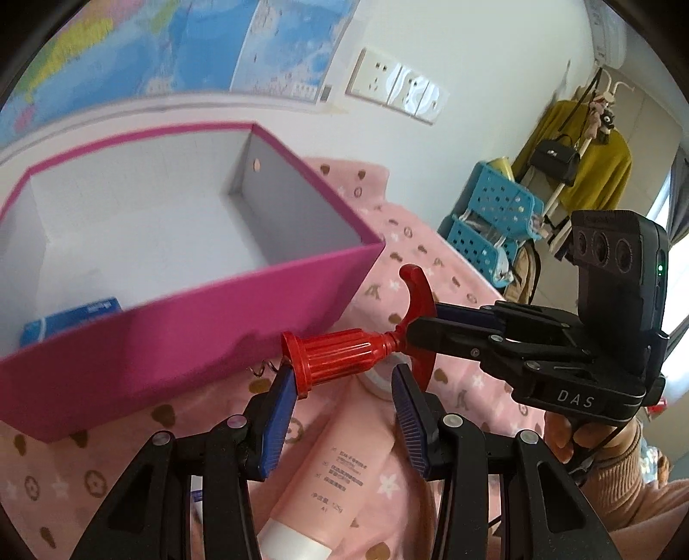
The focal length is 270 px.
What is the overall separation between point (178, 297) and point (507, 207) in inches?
34.07

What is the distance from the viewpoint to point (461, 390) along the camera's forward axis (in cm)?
24.4

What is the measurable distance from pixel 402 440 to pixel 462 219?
805 millimetres

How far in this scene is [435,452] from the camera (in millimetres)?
68

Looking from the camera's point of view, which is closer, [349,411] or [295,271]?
[295,271]

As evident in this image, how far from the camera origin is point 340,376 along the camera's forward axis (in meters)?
0.134

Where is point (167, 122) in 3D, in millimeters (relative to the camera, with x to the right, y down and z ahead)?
(-209, -210, 203)

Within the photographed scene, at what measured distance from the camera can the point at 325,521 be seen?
0.113m

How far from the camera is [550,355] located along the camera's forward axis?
0.104 meters

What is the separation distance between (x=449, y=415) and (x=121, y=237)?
1.085ft

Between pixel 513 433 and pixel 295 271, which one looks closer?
pixel 295 271

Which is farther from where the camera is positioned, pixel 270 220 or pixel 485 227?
pixel 485 227

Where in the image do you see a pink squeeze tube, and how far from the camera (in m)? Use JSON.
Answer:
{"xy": [331, 469], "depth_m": 0.140}

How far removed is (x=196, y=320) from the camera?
108 millimetres

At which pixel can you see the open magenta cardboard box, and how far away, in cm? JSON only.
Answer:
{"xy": [181, 318], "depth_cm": 10.1}

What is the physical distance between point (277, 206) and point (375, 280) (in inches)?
5.55

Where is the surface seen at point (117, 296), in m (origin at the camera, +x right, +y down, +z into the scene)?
(-0.205, -0.006, 0.173)

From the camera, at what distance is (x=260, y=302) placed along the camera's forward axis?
0.433 feet

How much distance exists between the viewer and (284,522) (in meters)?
0.107
